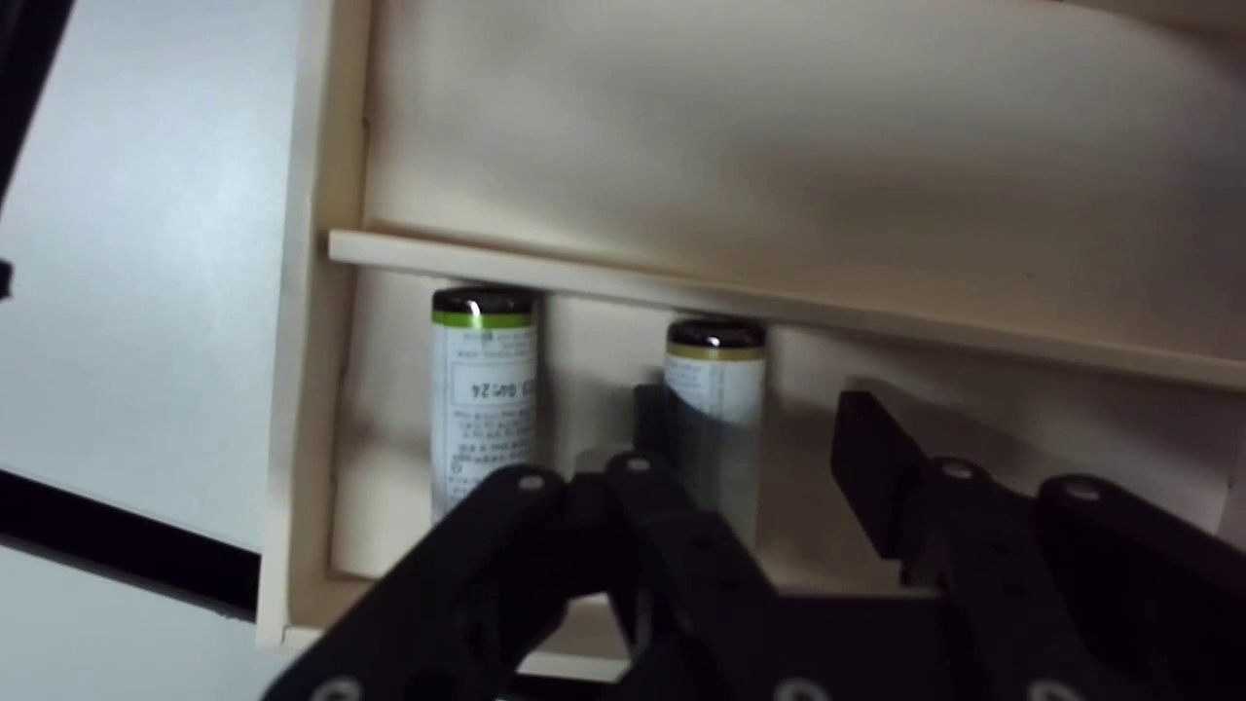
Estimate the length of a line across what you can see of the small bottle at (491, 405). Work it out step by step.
Physical size ≈ 2.3 cm
Endpoints: (432, 405), (535, 405)
Apparent size = 535 - 432 = 103 px
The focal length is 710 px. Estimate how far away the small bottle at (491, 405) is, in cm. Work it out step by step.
Depth = focal length · physical size / apparent size = 710 · 2.3 / 103 = 15.9 cm
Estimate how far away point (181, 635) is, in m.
0.189
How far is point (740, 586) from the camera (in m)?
0.088
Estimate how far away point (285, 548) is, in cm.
16.2
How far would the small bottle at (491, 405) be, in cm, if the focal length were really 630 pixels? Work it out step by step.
Depth = focal length · physical size / apparent size = 630 · 2.3 / 103 = 14.1 cm
